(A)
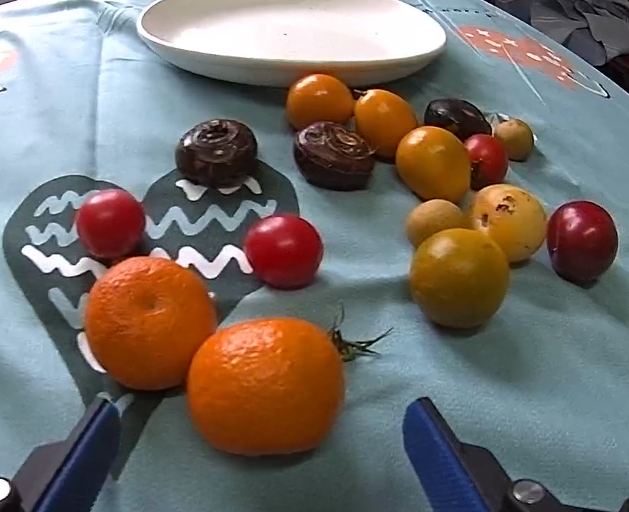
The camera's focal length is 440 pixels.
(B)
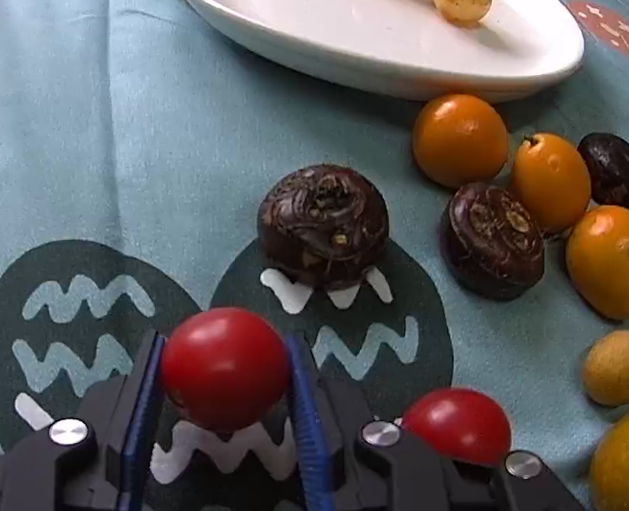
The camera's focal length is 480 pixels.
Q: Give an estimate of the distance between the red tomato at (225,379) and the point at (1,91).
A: 180 millimetres
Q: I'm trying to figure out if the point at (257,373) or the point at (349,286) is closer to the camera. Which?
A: The point at (257,373)
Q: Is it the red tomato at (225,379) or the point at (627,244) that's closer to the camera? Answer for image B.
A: The red tomato at (225,379)
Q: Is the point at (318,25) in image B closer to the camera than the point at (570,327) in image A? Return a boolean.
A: False
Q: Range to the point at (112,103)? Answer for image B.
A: 185 millimetres
